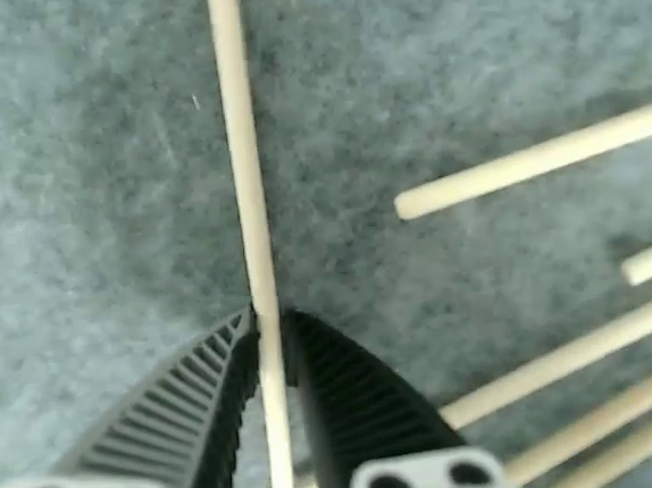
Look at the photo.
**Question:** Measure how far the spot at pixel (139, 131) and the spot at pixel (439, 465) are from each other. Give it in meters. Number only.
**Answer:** 0.102

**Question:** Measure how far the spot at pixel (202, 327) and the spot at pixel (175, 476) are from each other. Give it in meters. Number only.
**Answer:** 0.060

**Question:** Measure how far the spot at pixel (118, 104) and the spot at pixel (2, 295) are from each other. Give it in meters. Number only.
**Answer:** 0.064

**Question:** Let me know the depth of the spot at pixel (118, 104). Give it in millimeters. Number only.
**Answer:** 126

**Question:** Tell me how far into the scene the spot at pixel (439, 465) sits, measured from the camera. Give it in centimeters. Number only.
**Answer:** 7.4

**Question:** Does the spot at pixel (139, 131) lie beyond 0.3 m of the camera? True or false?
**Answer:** false

